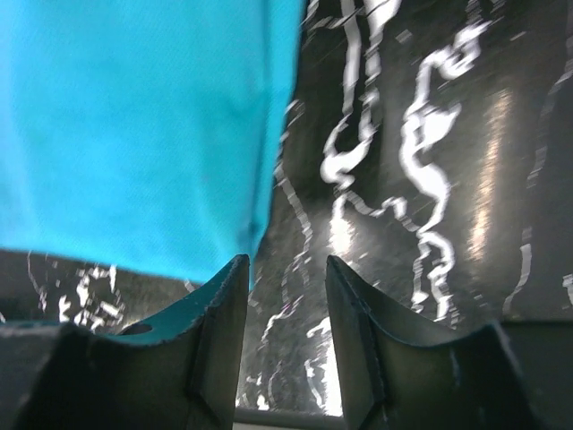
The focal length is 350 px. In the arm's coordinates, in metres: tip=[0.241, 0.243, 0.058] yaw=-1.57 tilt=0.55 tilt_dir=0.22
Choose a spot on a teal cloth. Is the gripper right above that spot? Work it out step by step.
Teal cloth: pixel (141, 107)
Going straight down, the gripper lands at: (298, 224)
Offset right in the image ≈ -0.072 m
Offset up in the image ≈ 0.064 m
Image right, in the arm's axes = (cos(yaw), sin(yaw)) = (cos(-1.57), sin(-1.57)) = (0.001, -1.000)
Image up, in the arm's axes = (-sin(yaw), cos(yaw)) = (1.000, 0.001)
Move = offset right × image right + offset up × image up = -0.072 × (0.001, -1.000) + 0.064 × (1.000, 0.001) = (0.064, 0.072) m
New position = tip + move = (0.241, 0.243) + (0.064, 0.072) = (0.305, 0.315) m
Distance to move = √(0.064² + 0.072²) = 0.096 m
Lined up (within 0.02 m)? 0.096 ≥ 0.02, so no
